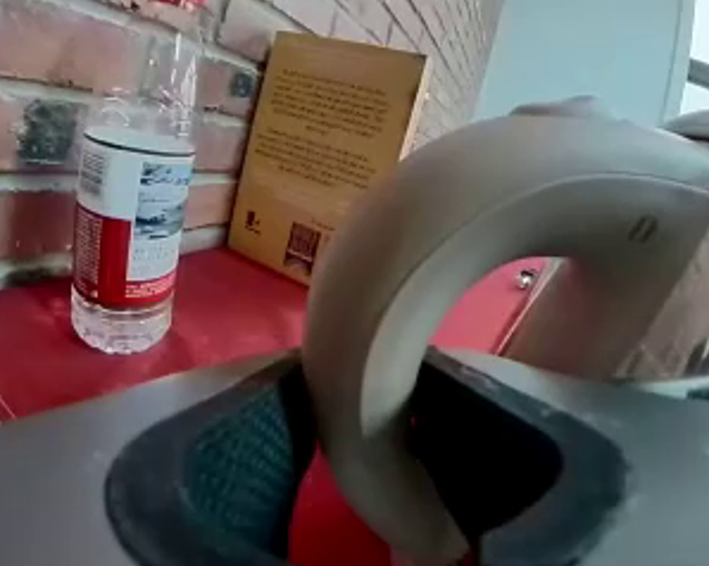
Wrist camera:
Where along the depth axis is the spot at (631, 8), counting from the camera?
50.7 inches
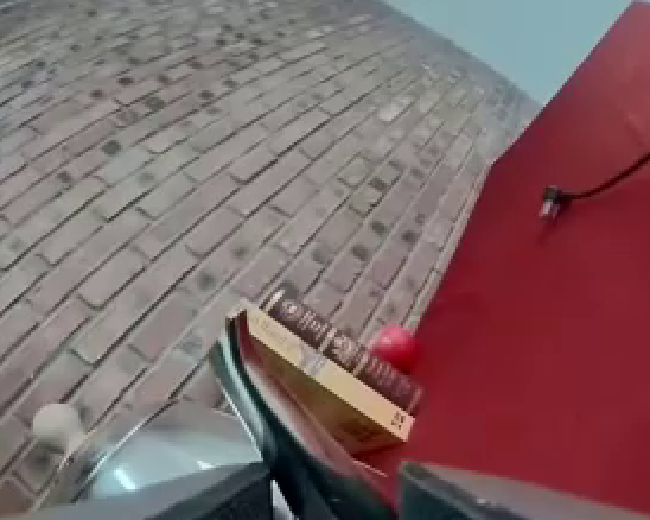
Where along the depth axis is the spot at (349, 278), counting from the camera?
25.8 inches
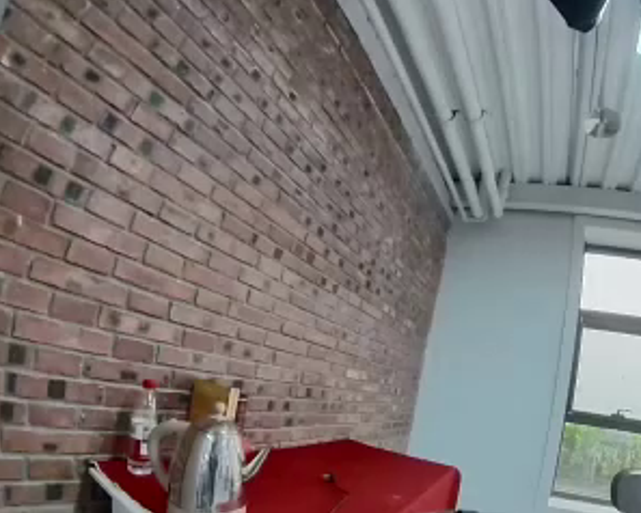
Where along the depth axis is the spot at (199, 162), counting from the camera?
38.9 inches
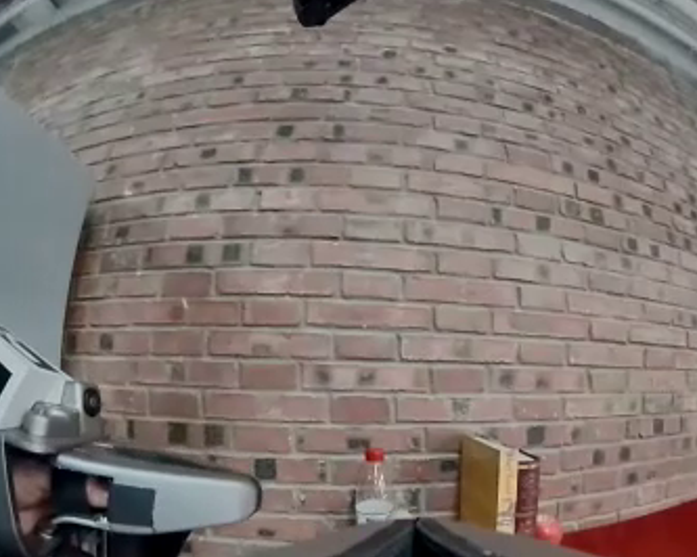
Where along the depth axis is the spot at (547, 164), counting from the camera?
27.0 inches
